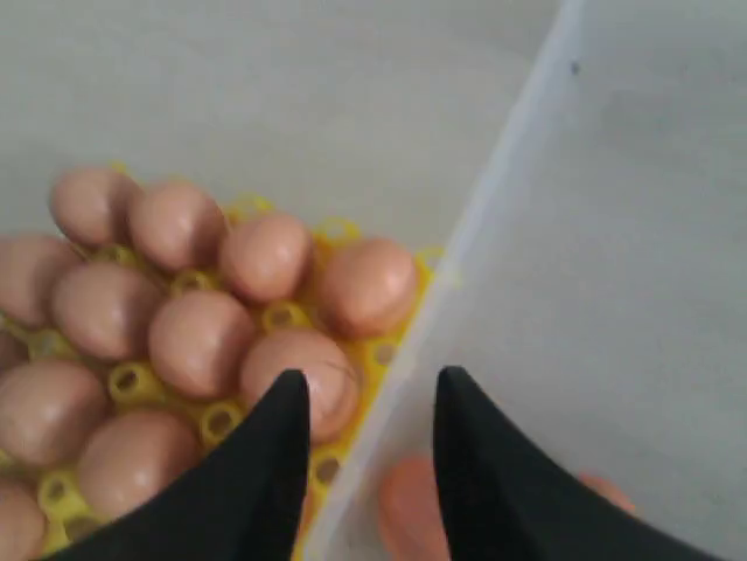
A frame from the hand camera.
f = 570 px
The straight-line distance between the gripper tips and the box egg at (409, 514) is ten centimetres.
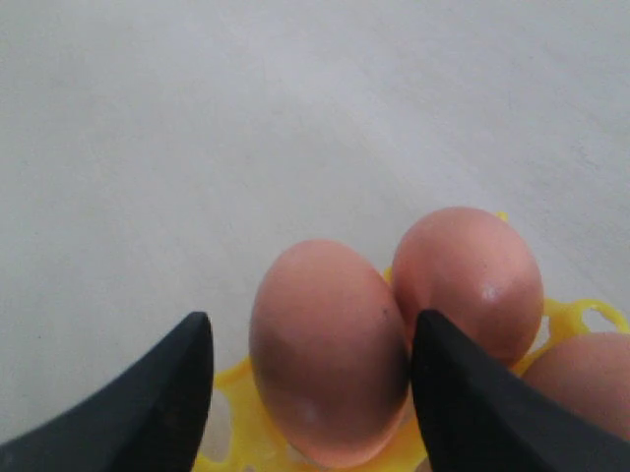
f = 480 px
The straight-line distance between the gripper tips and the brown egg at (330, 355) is two centimetres.
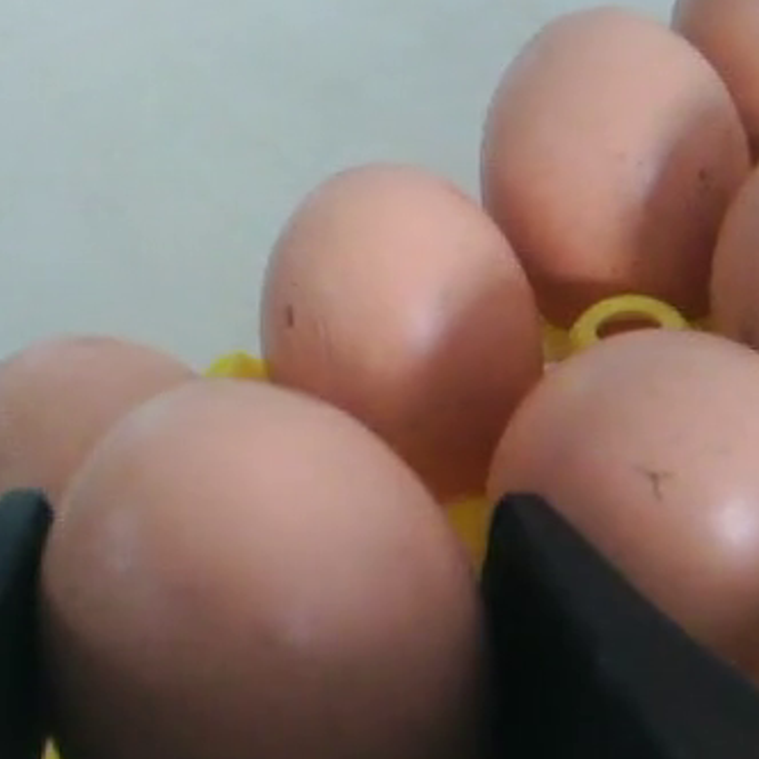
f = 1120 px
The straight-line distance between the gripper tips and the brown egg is three centimetres.
